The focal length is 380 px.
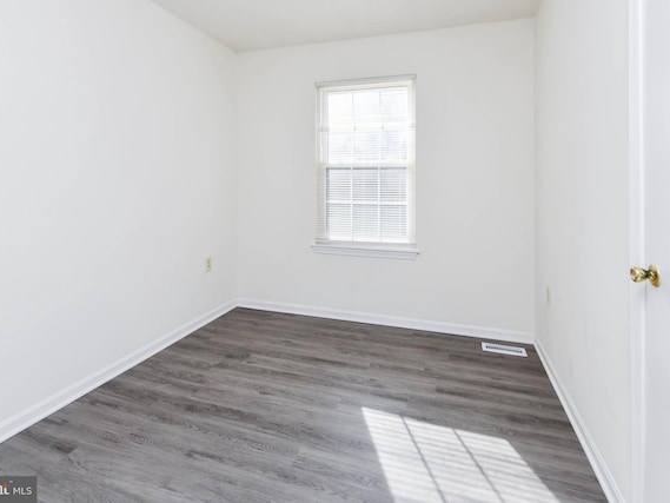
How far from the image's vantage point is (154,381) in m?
2.38

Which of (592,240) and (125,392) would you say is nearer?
(592,240)

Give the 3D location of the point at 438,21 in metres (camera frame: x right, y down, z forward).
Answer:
(0.81, -1.80, 2.95)

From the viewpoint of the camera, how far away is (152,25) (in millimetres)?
2655

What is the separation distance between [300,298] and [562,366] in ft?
7.29

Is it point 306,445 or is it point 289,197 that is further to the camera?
point 289,197

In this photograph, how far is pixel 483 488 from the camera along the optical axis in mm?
1536

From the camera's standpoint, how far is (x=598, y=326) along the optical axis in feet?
5.25

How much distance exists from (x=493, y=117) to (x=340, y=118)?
4.20 feet

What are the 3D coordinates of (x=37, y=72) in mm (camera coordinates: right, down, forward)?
(-1527, -916, 1913)

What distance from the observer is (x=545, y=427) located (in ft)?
6.29

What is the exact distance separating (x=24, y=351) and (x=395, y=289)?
102 inches

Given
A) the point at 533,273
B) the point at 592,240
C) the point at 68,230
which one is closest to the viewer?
the point at 592,240

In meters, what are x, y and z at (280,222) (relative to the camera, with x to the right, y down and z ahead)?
(-0.53, -0.29, 3.64)

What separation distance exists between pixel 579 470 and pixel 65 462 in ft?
7.31

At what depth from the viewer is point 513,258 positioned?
303cm

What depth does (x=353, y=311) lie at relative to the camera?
3.51 metres

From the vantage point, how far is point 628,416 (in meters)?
1.31

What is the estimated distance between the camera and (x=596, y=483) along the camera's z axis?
1533 mm

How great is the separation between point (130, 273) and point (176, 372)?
0.74m

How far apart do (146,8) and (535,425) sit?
139 inches

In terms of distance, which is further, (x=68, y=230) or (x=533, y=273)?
(x=533, y=273)

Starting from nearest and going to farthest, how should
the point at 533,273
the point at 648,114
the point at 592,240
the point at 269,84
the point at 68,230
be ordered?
the point at 648,114 < the point at 592,240 < the point at 68,230 < the point at 533,273 < the point at 269,84
